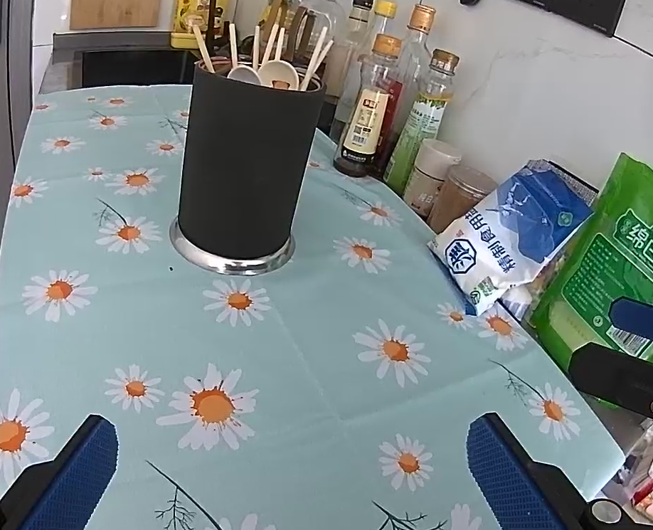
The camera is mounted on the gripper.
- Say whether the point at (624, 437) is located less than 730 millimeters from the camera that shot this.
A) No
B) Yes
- B
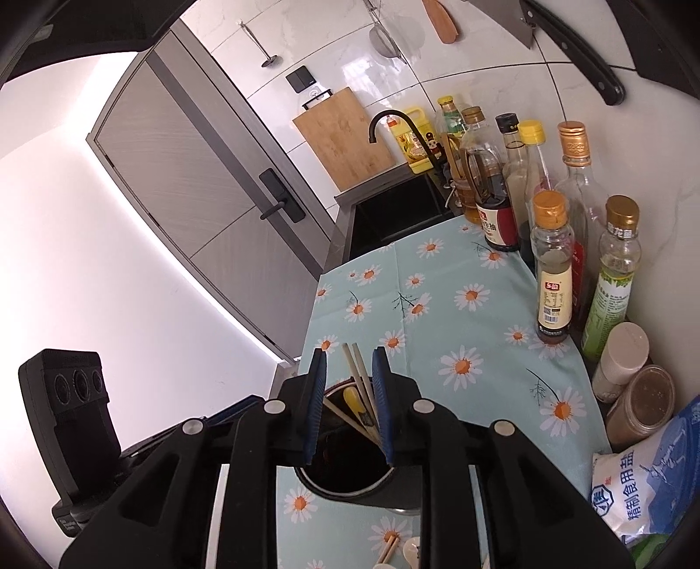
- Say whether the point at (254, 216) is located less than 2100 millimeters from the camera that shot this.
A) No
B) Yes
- B
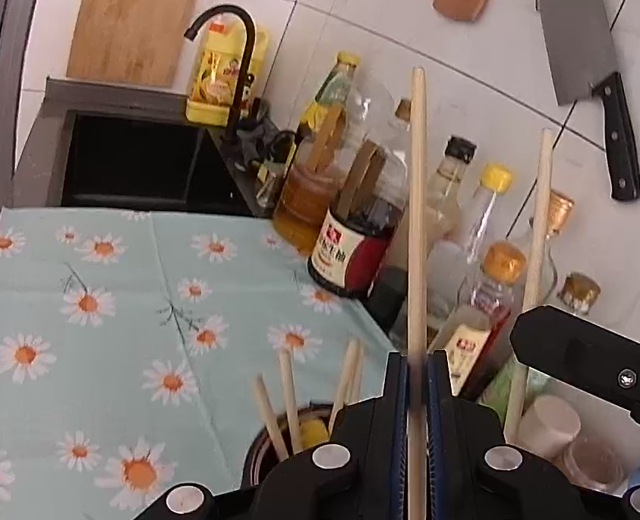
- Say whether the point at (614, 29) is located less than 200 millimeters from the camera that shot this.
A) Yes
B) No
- B
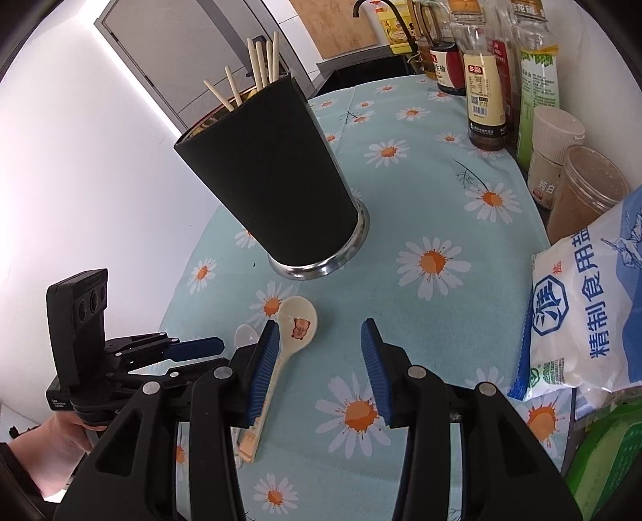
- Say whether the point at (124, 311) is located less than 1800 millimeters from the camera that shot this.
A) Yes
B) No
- A
